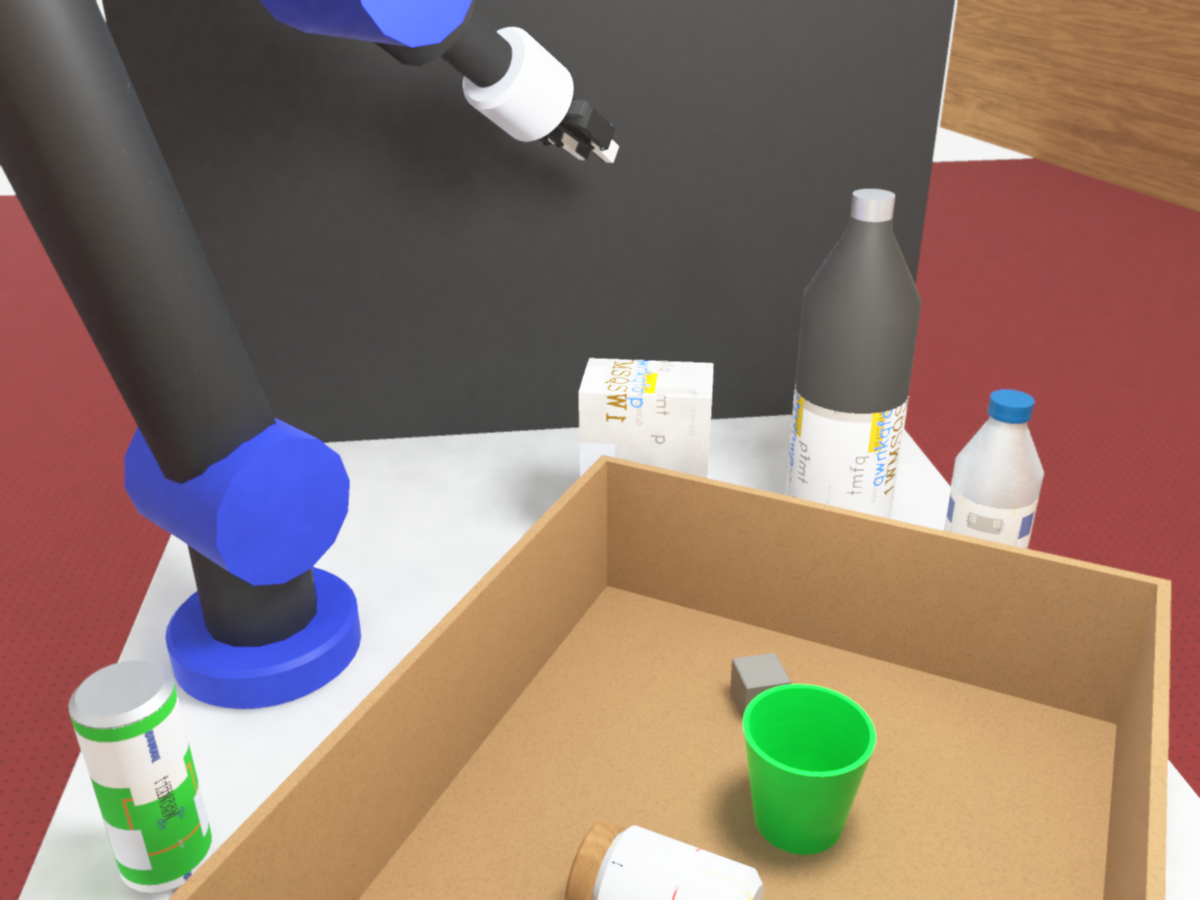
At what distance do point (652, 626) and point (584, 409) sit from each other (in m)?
0.18

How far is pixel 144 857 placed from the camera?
609mm

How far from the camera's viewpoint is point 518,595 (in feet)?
2.41

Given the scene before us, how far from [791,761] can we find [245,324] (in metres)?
0.67

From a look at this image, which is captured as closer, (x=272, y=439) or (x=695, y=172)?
(x=272, y=439)

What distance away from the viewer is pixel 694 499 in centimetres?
81.1

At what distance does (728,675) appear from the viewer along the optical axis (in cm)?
78.8

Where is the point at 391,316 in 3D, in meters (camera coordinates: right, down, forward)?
(-0.204, -0.131, 1.059)

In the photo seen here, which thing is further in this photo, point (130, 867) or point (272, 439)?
point (272, 439)

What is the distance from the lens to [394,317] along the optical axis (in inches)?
41.72

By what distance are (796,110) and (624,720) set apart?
0.59 metres

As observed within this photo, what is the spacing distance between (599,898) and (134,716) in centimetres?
26.1

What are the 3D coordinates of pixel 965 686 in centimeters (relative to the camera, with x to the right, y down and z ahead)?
(26.2, 16.9, 77.6)

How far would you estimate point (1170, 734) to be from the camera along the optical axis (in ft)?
5.64

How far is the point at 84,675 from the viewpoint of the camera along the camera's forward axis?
1861 mm

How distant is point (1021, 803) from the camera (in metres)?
0.68
